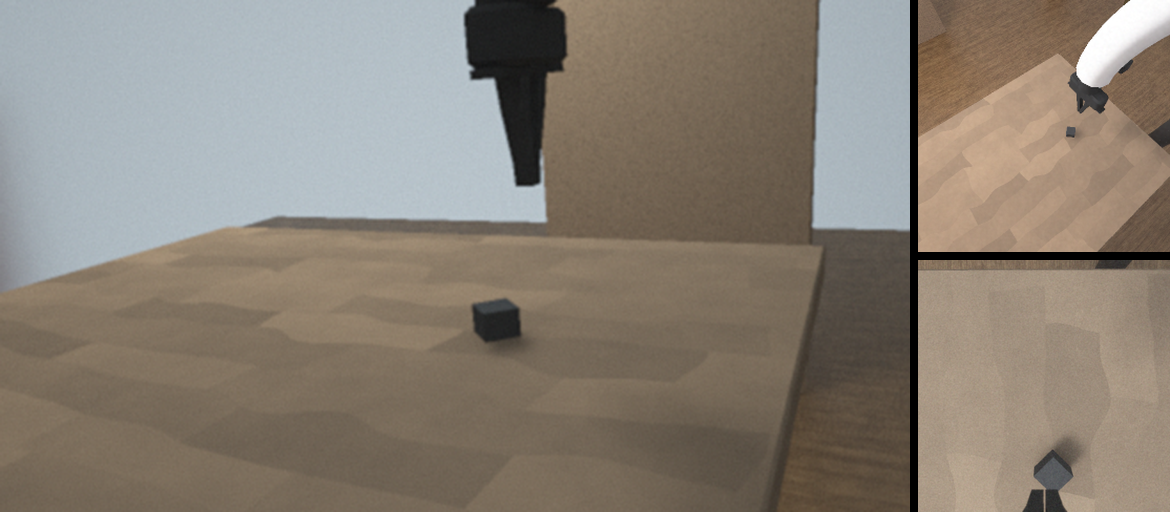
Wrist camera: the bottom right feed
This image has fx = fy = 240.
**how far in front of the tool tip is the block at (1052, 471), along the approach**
0.085 m

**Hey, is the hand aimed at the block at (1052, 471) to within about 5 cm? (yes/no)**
yes

